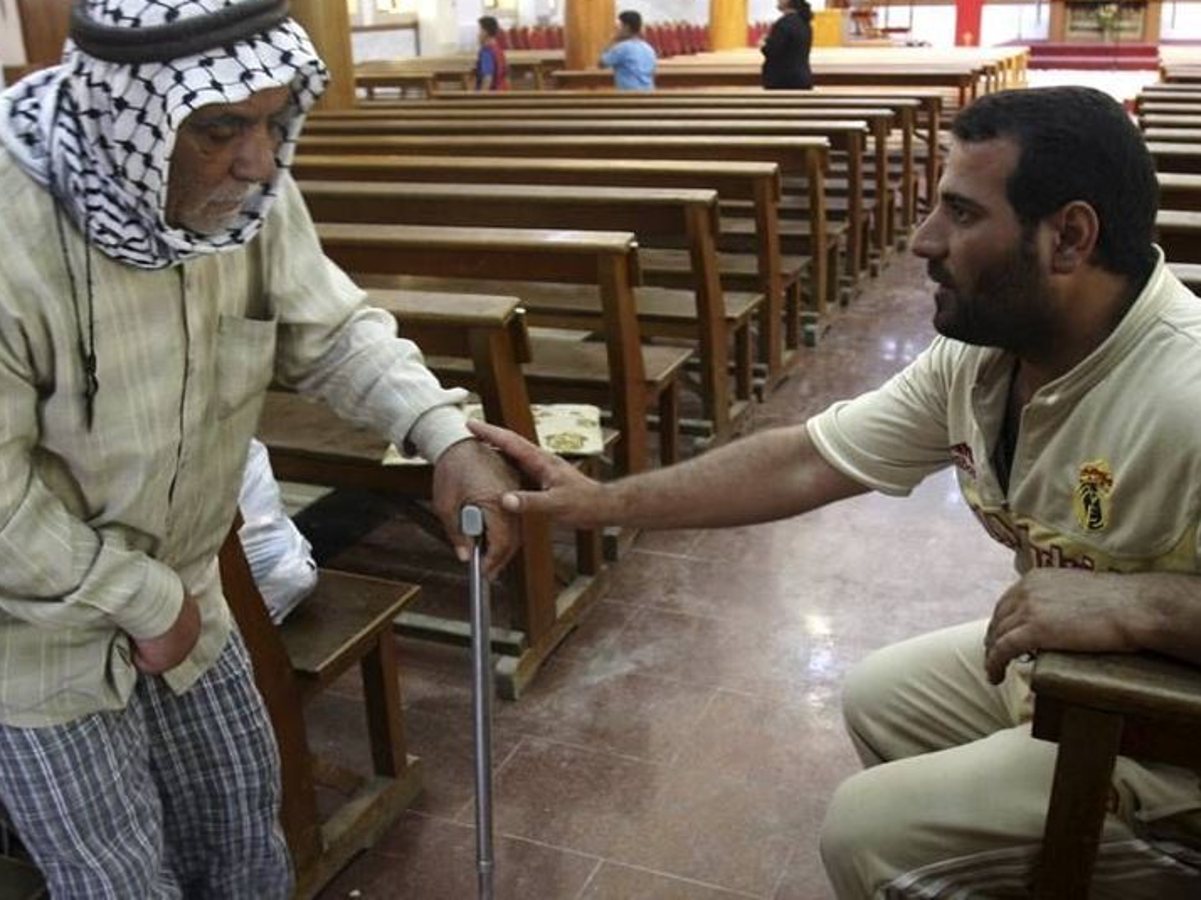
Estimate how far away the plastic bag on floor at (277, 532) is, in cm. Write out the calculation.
Opposite edges: (248, 452), (312, 592)
True span: about 27.7 cm
Apparent span = sqrt((312 - 248)^2 + (592 - 452)^2) = 154 px
Focal length: about 1150 px
Distance = focal length * true span / apparent span = 1150 * 27.7 / 154 = 206.9 cm
